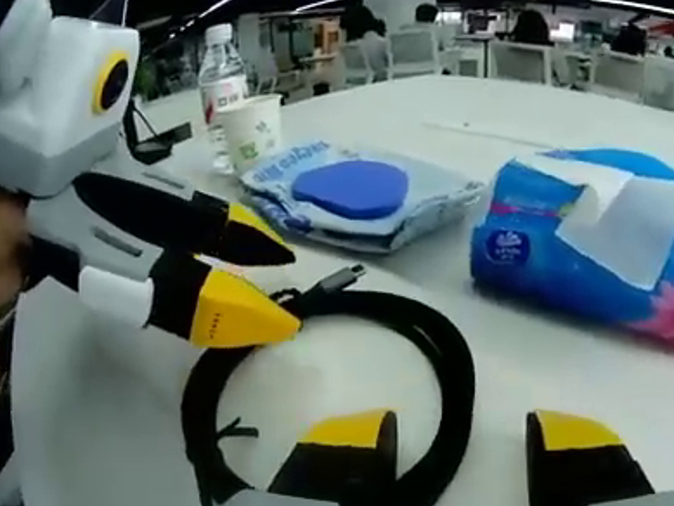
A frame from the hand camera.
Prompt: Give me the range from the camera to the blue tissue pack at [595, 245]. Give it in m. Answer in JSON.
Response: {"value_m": 0.140}

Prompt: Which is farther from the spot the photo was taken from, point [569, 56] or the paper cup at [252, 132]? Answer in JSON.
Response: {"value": "point [569, 56]"}

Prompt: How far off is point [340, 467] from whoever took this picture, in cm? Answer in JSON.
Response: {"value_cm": 8.3}

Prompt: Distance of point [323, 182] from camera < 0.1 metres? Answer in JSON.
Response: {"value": false}

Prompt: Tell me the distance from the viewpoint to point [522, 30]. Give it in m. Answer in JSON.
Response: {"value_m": 1.947}

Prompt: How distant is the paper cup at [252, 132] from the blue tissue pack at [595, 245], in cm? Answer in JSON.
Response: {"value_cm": 32.4}

